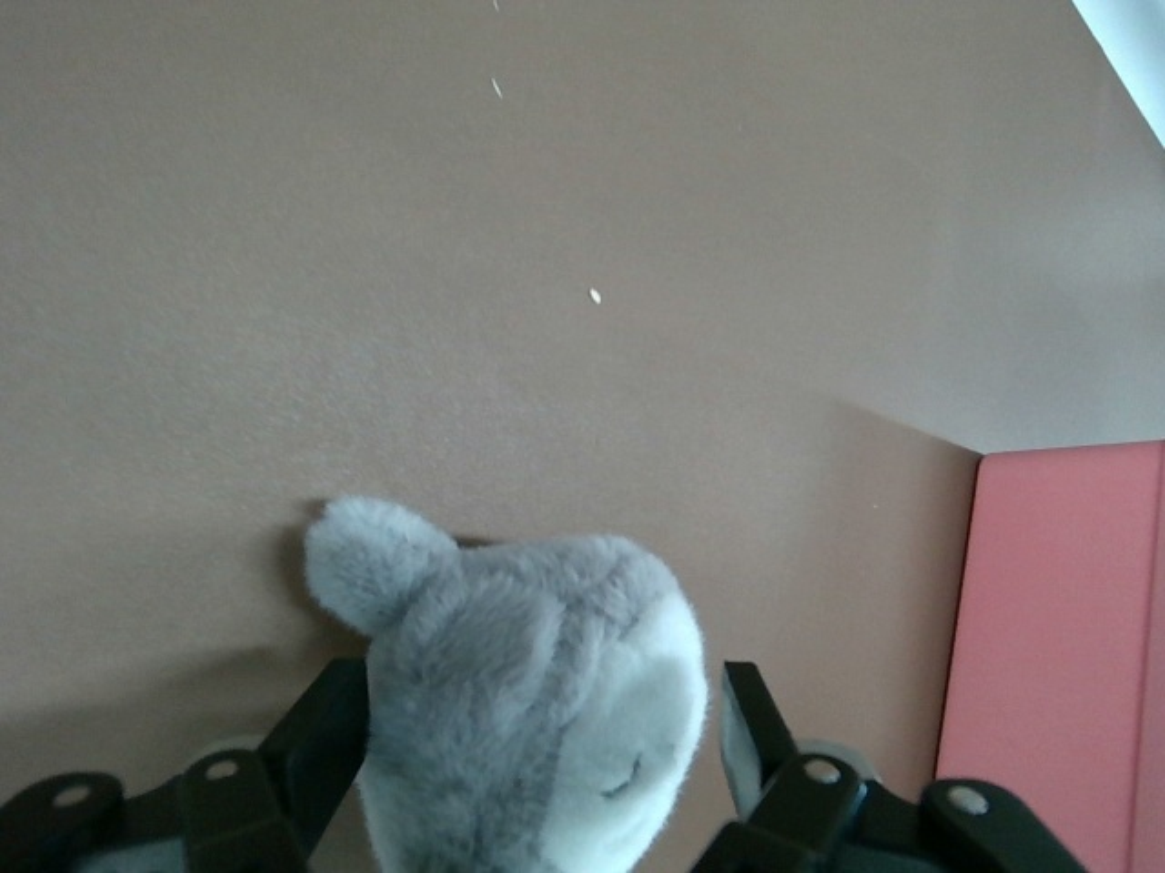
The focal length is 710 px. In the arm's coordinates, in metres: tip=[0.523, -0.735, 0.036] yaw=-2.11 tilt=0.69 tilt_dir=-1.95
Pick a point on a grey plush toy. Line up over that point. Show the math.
Grey plush toy: pixel (528, 675)
Where the gripper would land: (543, 710)
Offset right in the picture ≈ -0.016 m
Offset up in the picture ≈ 0.016 m
Picture right, in the arm's axes = (cos(yaw), sin(yaw)) = (cos(-2.11), sin(-2.11)) = (-0.513, -0.858)
Picture up, in the arm's axes = (-sin(yaw), cos(yaw)) = (0.858, -0.513)
Move = offset right × picture right + offset up × picture up = -0.016 × (-0.513, -0.858) + 0.016 × (0.858, -0.513) = (0.022, 0.006) m
New position = tip + move = (0.523, -0.735) + (0.022, 0.006) = (0.545, -0.729) m
Length of the move = √(0.022² + 0.006²) = 0.023 m
Lined up before the move (within 0.02 m)? 0.023 ≥ 0.02, so no
